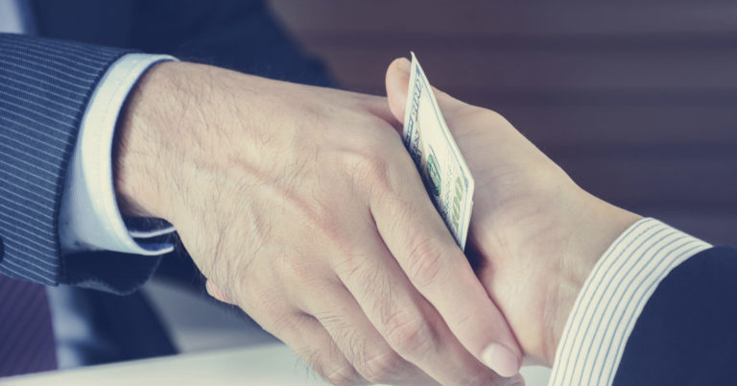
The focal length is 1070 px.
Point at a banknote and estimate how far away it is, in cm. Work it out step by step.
Position in the image: (437, 155)
Edge pixels: (412, 53), (463, 247)
Size in pixels = sqrt((463 - 412)^2 + (247 - 53)^2) = 201 px
Real size: about 8.2 cm
Depth = focal length * real size / size in pixels = 1070 * 8.2 / 201 = 43.7 cm
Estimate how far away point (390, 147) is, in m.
0.454
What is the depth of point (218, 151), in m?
0.474
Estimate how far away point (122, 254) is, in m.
0.526
